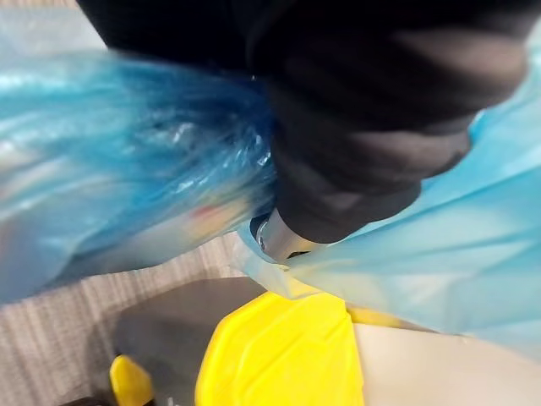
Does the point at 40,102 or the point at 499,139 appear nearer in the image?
the point at 40,102

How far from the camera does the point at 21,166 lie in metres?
0.08

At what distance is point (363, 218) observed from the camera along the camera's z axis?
0.256 ft

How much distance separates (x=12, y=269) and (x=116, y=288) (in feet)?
1.90

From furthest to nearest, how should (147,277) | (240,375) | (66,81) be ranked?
(147,277) > (240,375) > (66,81)

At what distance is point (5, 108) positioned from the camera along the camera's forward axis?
7.1 cm

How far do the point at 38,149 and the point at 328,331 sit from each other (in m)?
0.43

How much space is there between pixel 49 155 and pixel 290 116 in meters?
0.07

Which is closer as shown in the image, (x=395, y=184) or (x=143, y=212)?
(x=395, y=184)

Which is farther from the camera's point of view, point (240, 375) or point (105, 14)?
point (240, 375)

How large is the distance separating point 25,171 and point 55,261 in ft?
0.10

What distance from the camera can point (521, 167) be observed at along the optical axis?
11.0 cm

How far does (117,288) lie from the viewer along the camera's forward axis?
57.7 cm

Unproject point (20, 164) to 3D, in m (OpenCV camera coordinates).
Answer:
(-0.076, -0.014, 0.075)

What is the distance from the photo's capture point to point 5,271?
87 mm

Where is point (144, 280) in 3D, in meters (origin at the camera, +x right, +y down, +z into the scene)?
(-0.323, 0.169, 0.625)

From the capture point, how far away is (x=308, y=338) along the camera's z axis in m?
0.37

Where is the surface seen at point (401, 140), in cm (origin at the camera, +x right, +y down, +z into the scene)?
(2.6, -1.4, 5.2)

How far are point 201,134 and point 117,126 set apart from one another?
25 millimetres

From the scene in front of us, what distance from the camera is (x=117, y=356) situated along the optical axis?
1.822ft

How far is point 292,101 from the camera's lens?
0.06 m

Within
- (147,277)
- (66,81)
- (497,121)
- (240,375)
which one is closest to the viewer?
(66,81)
